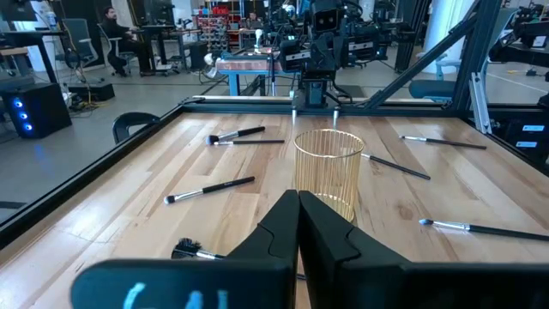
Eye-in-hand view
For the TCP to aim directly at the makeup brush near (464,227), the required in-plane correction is 21 centimetres to the right and 14 centimetres down.
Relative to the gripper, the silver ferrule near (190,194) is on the left.
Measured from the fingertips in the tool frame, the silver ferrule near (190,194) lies 14 centimetres to the left, 13 centimetres down and 26 centimetres forward.
